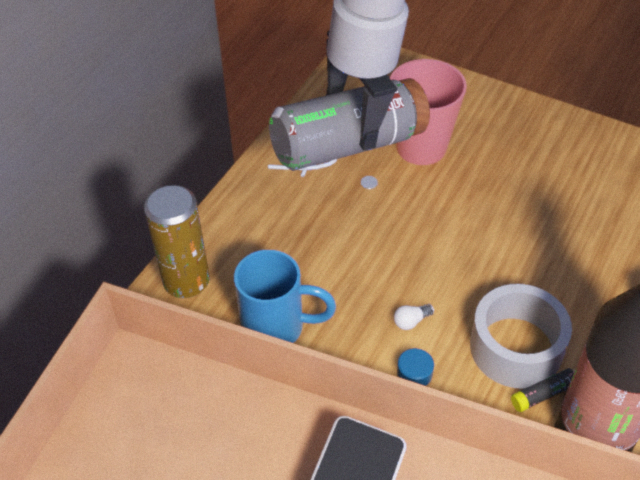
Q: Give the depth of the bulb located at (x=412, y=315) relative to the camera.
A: That's 96.4 centimetres.
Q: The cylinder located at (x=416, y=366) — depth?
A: 92.7 centimetres.
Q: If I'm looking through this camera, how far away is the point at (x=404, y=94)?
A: Somewhere near 89.0 centimetres.
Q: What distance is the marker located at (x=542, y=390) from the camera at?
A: Roughly 91.1 centimetres from the viewpoint.
